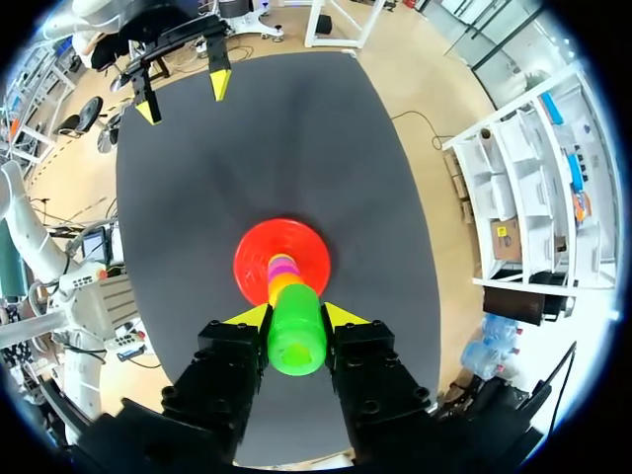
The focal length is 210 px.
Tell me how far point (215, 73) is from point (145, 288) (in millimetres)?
419

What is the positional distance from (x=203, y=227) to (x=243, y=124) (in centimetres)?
22.4

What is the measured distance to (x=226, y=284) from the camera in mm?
360

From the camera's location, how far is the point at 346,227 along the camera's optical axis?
391 millimetres

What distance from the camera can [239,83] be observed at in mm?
387

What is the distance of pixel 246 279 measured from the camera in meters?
0.343

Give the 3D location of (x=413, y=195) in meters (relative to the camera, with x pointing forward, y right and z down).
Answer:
(0.412, 0.241, -0.078)

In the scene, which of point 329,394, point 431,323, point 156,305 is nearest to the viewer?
point 156,305

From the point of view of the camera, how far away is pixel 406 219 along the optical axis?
0.407m

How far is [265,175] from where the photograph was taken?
381 mm

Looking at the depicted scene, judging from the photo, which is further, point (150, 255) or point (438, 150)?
point (438, 150)

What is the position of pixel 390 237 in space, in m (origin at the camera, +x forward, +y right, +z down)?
(0.400, 0.176, 0.014)

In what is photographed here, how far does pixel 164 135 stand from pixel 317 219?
0.394 metres

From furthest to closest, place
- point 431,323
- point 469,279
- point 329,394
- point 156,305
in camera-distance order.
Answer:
point 469,279, point 431,323, point 329,394, point 156,305

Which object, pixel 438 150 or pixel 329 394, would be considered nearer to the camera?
pixel 329 394

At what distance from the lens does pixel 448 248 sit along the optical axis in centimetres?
118.9

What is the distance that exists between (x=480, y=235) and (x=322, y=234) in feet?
4.509

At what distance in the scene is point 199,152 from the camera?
14.51 inches

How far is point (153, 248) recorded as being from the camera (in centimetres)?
34.7

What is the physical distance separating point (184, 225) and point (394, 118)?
4.768 ft

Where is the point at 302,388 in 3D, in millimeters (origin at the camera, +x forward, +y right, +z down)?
(357, -3, 343)

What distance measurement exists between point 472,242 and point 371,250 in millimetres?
1417
